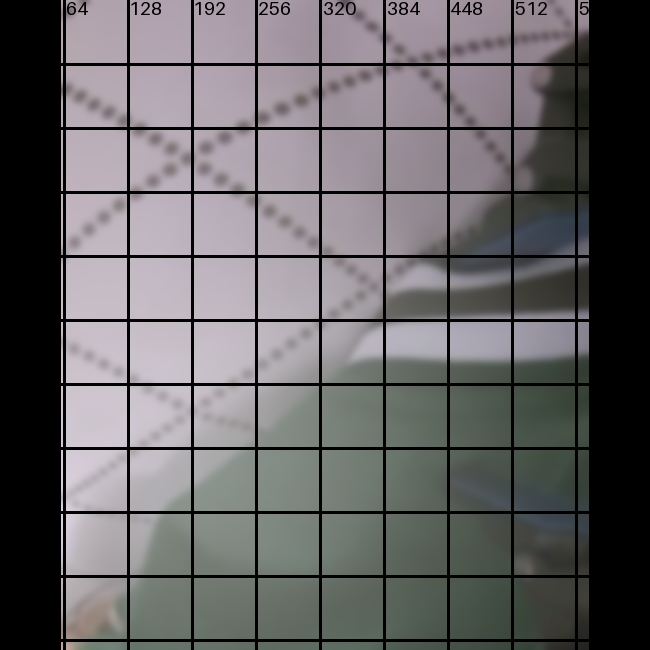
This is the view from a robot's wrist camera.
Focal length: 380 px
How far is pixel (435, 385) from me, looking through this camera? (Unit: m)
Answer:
0.100
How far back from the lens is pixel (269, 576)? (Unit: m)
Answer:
0.113
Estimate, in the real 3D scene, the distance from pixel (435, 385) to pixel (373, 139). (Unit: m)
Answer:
0.071
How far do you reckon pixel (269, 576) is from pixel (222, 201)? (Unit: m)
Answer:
0.125
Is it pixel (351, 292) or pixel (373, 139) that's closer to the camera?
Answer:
pixel (373, 139)
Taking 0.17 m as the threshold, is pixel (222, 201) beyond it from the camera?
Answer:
no
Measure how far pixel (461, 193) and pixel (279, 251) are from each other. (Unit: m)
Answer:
0.060
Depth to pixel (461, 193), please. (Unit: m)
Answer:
0.110
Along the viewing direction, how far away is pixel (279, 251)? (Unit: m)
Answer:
0.106
